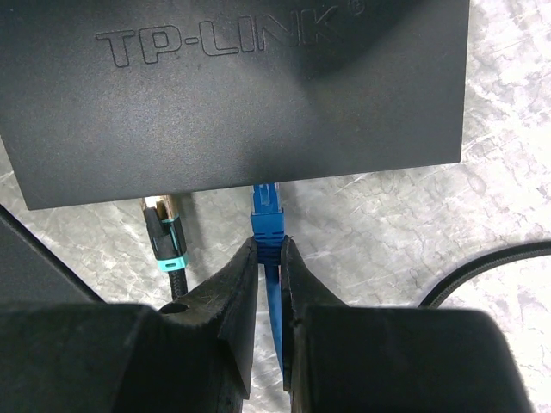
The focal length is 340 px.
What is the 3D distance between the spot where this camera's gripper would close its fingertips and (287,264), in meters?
0.041

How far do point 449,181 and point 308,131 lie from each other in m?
0.075

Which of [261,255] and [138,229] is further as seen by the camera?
[138,229]

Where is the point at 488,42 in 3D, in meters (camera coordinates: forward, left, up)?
(0.133, -0.082, 0.064)

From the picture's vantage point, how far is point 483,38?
13.2cm

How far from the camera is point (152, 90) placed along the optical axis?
4.33 inches

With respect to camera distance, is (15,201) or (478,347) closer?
(478,347)

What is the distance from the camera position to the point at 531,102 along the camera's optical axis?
140 mm

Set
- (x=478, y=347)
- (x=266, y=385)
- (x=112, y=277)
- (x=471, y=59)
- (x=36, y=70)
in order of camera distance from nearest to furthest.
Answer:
(x=478, y=347), (x=266, y=385), (x=36, y=70), (x=471, y=59), (x=112, y=277)

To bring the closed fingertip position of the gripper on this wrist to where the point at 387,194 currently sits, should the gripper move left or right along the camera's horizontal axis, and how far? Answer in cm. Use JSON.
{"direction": "right", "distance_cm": 5.2}

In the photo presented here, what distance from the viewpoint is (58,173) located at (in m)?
0.117

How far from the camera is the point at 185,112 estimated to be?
112mm

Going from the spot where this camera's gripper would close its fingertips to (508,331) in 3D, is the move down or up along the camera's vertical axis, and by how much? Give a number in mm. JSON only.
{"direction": "down", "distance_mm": 48}

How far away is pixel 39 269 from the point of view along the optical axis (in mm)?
155

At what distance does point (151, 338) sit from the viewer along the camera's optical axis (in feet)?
0.109

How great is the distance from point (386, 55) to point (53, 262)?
0.165 metres

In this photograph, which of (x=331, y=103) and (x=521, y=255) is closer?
(x=331, y=103)

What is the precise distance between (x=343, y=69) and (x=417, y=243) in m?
0.090

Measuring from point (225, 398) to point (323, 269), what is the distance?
103 millimetres

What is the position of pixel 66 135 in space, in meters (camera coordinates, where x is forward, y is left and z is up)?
(0.113, 0.073, 0.023)

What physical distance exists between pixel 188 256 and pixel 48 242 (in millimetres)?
64

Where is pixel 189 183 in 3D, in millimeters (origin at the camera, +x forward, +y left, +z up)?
(120, 33, 7)

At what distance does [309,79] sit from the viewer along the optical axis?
11.1 centimetres

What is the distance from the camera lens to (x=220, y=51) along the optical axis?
107 mm

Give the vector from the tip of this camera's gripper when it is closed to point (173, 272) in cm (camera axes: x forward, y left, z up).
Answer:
(-0.5, 4.1, -1.0)

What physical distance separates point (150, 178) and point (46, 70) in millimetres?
46

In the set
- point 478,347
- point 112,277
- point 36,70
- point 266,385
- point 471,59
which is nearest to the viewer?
point 478,347
